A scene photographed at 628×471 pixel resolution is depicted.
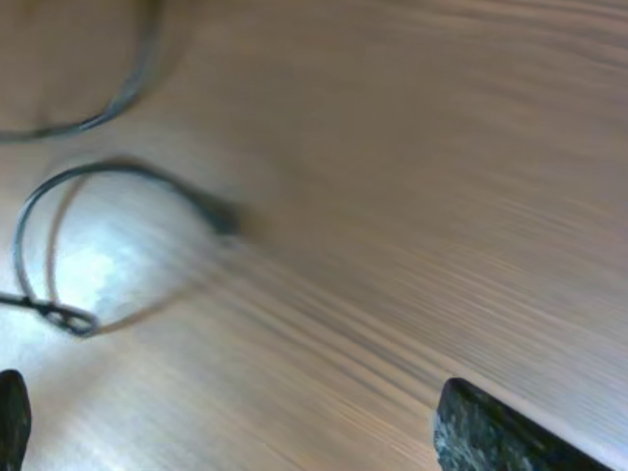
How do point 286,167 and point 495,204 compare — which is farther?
point 286,167

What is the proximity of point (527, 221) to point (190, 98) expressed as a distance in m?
0.183

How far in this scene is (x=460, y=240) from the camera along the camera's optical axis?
23.7 centimetres

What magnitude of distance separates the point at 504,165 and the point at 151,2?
21.2cm

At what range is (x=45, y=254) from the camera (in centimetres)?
35.8

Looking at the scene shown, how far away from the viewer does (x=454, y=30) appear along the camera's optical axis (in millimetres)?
223

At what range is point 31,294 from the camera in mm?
373

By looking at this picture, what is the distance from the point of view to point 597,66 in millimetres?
206

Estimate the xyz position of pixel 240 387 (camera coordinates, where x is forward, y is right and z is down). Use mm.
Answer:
(302, -45, 91)

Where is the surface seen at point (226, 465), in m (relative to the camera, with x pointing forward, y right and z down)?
(0.317, -0.056, 0.146)

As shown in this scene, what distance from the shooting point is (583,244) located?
0.218 m

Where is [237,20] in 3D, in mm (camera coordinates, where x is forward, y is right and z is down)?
(261, -41, -114)

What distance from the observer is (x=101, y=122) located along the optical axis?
1.025 feet

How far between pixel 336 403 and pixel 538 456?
0.708 feet

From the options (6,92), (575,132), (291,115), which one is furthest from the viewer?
(6,92)

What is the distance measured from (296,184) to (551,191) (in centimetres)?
11.4

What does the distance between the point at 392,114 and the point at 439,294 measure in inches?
3.38

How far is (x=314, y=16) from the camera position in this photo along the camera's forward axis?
0.803 ft

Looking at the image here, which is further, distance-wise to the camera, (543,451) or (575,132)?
(575,132)

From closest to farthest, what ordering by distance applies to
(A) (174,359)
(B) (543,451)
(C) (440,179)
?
(B) (543,451), (C) (440,179), (A) (174,359)

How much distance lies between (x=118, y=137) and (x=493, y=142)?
21.8 centimetres

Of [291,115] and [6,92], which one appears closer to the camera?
[291,115]

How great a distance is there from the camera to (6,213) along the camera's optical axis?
0.370 m
